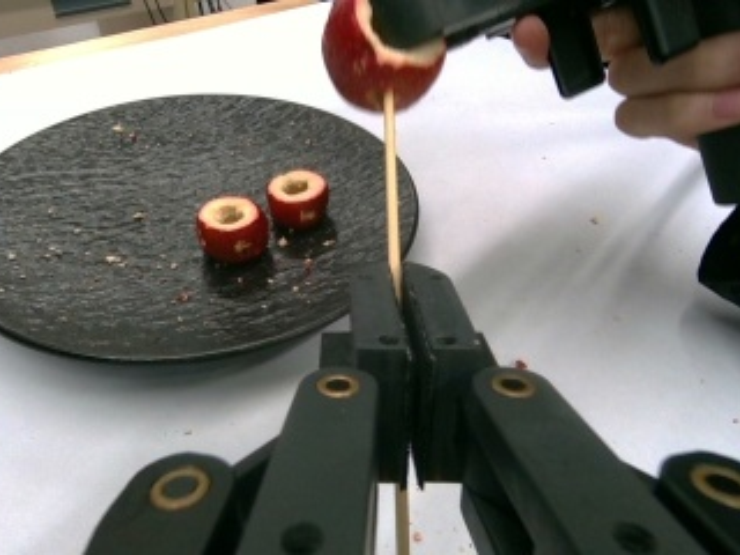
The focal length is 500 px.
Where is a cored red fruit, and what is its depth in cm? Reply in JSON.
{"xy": [299, 190], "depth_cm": 24.1}
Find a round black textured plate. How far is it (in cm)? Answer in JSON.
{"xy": [77, 267], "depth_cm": 20.8}
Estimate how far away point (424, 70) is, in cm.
12.8
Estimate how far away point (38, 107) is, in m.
0.332
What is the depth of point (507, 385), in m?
0.073
